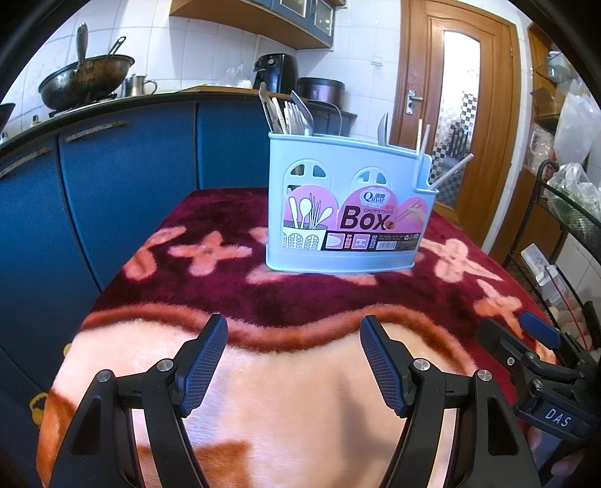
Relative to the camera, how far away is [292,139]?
18.0cm

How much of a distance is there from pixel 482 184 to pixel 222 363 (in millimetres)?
1698

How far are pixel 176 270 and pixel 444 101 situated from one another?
1662 mm

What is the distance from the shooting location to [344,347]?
164 mm

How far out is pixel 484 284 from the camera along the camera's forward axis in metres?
0.241

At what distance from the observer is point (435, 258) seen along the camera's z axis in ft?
0.957

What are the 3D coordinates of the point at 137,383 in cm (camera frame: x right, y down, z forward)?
(-5.9, 4.7, 6.2)

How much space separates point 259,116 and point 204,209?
532 millimetres

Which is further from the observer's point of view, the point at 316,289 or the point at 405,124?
the point at 405,124

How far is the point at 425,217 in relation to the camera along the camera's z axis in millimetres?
237

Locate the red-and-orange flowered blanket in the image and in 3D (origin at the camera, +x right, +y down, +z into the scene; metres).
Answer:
(286, 379), at (-0.007, 0.080, 0.138)

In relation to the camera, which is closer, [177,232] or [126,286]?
[126,286]

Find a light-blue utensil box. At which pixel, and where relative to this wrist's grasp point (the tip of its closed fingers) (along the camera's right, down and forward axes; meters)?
[348,210], offset (0.050, -0.079, 0.084)

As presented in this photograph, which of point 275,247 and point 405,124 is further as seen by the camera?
point 405,124

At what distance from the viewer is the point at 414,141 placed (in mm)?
1247

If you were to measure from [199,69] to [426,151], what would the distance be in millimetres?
1436

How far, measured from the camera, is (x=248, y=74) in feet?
2.771

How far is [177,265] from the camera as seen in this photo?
237mm

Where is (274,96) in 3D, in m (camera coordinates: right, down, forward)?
(-0.079, -0.584, 0.693)
